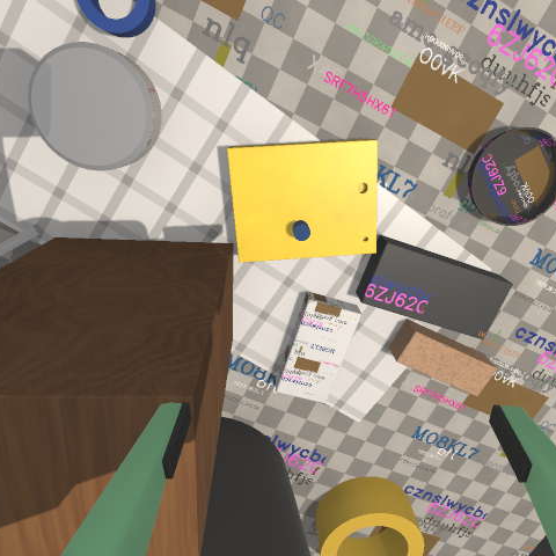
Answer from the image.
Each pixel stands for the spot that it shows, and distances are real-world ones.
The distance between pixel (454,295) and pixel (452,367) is 72 millimeters.
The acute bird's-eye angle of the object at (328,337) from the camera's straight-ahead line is 21°.
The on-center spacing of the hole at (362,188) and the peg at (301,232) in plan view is 59 millimeters.
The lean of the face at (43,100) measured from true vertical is 90°.
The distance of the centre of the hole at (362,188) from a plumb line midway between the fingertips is 62 millimeters.
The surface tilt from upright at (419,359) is 90°.
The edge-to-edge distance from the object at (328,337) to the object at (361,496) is 121 millimeters.
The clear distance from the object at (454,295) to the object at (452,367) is 10 millimeters.
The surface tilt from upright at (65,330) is 0°.
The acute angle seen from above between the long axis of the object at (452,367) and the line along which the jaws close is 27°.
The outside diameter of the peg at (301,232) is 13 millimeters.
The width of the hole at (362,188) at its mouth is 9 millimeters.
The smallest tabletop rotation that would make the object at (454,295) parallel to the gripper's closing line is 19°.
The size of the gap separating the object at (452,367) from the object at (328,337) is 46 millimeters.
